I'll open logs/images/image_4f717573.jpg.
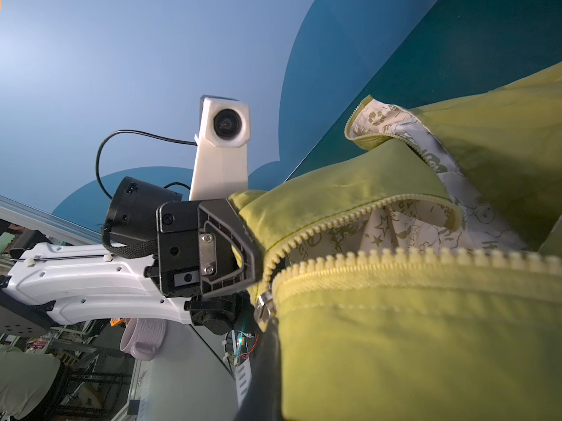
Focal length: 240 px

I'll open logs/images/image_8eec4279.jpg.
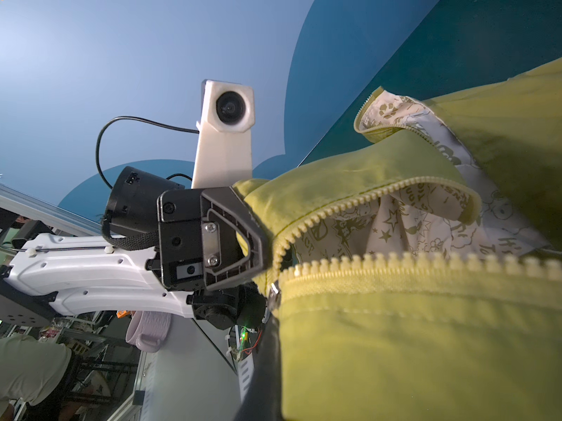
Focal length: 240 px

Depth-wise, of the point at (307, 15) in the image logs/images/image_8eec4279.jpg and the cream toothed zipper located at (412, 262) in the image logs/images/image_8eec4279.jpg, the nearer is the cream toothed zipper located at (412, 262) in the image logs/images/image_8eec4279.jpg.
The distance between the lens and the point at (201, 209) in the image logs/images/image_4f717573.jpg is 15.9 centimeters.
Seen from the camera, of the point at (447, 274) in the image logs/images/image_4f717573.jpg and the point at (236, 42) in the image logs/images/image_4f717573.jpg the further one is the point at (236, 42) in the image logs/images/image_4f717573.jpg.
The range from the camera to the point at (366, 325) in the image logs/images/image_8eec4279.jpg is 5.8 centimeters.
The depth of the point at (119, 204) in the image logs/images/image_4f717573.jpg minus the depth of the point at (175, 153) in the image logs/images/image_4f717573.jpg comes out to -34.9 centimeters.
